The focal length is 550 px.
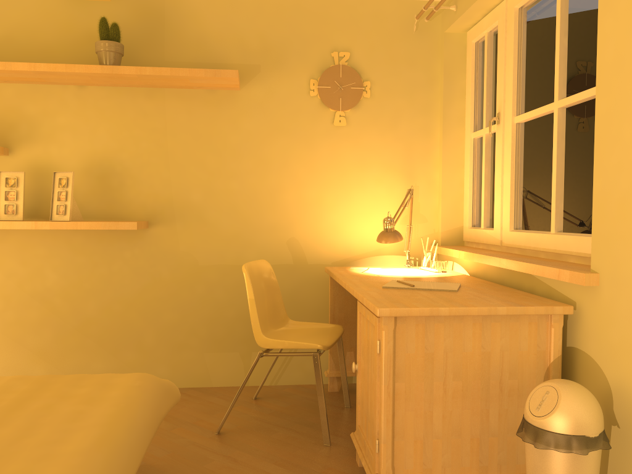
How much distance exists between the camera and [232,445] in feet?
7.91

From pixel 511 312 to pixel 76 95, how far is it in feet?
8.46

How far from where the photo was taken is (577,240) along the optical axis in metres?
2.10

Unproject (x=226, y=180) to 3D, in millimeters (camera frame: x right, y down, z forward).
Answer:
(-519, -328, 3183)

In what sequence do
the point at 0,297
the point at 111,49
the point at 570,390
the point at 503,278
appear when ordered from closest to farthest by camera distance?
the point at 570,390
the point at 503,278
the point at 111,49
the point at 0,297

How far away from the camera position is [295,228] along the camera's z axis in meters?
3.24

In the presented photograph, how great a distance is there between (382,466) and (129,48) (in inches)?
101

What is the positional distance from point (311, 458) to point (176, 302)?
4.29 ft

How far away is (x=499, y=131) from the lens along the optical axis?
277cm

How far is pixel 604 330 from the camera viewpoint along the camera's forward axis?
1.73 meters

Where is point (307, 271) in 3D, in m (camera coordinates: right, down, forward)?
(-0.05, 0.20, 3.26)

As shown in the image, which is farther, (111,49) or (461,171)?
(461,171)

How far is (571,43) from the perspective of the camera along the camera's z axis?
2.19 metres

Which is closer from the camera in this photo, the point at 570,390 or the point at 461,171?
the point at 570,390

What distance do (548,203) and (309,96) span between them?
4.96 ft

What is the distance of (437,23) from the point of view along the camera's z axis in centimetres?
328

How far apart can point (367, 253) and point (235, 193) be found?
0.86 meters

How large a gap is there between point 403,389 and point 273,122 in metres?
1.88

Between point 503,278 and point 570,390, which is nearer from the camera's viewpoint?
point 570,390

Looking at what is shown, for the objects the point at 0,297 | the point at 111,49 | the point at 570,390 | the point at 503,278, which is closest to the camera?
the point at 570,390

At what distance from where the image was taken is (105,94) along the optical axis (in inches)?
122

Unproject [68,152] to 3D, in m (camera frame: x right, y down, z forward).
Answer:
(-1.40, -0.47, 3.08)

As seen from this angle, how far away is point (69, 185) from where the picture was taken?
2896 millimetres
